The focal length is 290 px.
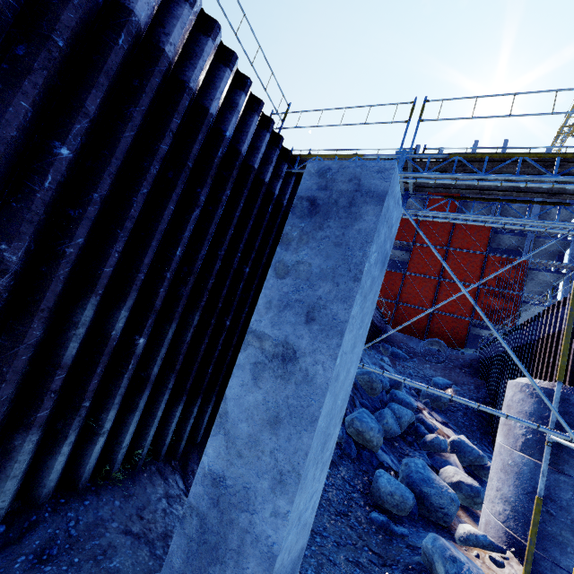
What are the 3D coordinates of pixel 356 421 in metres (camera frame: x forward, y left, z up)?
(8.40, -2.03, -3.92)

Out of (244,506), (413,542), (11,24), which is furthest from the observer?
(413,542)

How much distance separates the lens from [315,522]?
545 cm

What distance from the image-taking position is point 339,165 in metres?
1.92

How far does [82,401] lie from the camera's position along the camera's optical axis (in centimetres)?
411

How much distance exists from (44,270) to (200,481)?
10.8 ft

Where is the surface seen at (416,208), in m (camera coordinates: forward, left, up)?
(42.81, -19.33, 11.71)

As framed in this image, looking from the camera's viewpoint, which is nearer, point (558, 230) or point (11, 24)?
point (11, 24)

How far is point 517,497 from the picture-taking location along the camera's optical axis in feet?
19.4

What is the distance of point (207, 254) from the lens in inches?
227

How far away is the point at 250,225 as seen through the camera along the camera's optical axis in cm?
652

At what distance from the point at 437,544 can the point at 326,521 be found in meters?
1.98

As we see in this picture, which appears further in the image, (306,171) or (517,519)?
(517,519)

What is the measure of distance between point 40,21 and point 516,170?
24.5ft

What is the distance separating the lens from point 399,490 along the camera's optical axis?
6.44 metres

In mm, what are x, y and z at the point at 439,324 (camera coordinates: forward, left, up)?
(32906, -17533, -4268)

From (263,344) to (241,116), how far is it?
5546 mm

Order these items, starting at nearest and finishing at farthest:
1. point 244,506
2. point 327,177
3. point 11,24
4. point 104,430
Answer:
point 244,506 < point 327,177 < point 11,24 < point 104,430

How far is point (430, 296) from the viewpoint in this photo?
34.2 m

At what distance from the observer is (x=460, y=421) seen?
1498cm

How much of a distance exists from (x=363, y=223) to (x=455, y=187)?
6.26 m

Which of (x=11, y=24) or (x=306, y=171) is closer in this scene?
(x=306, y=171)

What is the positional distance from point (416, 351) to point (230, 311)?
23759 mm
